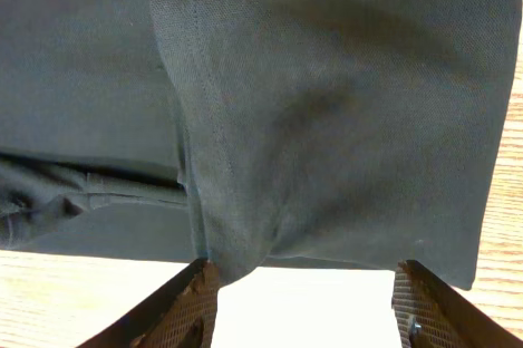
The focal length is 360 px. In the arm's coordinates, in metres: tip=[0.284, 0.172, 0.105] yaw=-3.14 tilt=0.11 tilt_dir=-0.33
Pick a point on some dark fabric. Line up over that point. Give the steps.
Dark fabric: at (291, 93)
Spot straight below the gripper: (326, 131)
Error right in the picture ≈ -0.019 m
Error up in the picture ≈ 0.022 m
Picture right, in the arm's axes = (cos(yaw), sin(yaw)) = (cos(-3.14), sin(-3.14)) = (-1.000, -0.002)
Picture up, in the arm's axes = (-sin(yaw), cos(yaw)) = (0.002, -1.000)
Move = error right × picture right + error up × picture up = -0.019 × (-1.000, -0.002) + 0.022 × (0.002, -1.000) = (0.019, -0.022) m
New position = tip + move = (0.284, 0.172) + (0.019, -0.022) = (0.303, 0.150) m
Length of the move = √(0.019² + (-0.022)²) = 0.029 m
Already lined up (within 0.02 m)? 0.029 ≥ 0.02, so no
